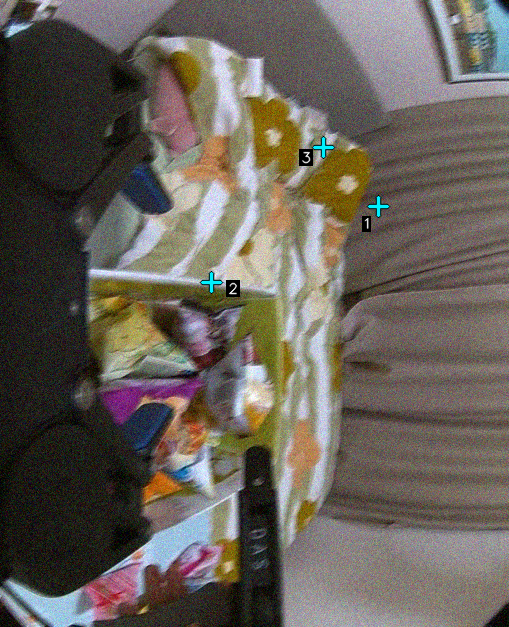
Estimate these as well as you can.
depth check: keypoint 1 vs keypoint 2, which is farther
keypoint 1
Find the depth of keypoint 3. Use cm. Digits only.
98.7
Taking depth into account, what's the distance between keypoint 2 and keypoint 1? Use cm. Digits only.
131.3
